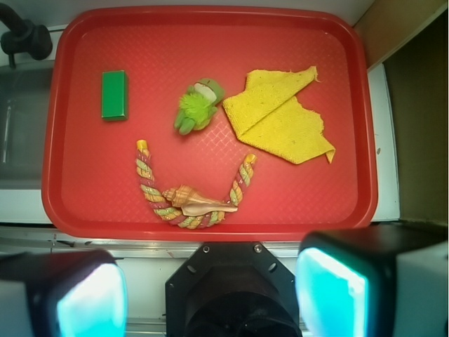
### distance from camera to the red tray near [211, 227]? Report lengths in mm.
approx. 280 mm

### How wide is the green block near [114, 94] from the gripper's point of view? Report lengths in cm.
approx. 3.3 cm

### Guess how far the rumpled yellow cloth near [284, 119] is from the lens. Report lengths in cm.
approx. 30.1 cm

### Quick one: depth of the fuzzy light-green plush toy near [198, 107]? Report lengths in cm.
approx. 27.3 cm

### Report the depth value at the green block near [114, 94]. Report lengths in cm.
approx. 28.8 cm

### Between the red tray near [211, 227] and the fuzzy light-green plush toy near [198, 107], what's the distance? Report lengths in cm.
approx. 14.5 cm

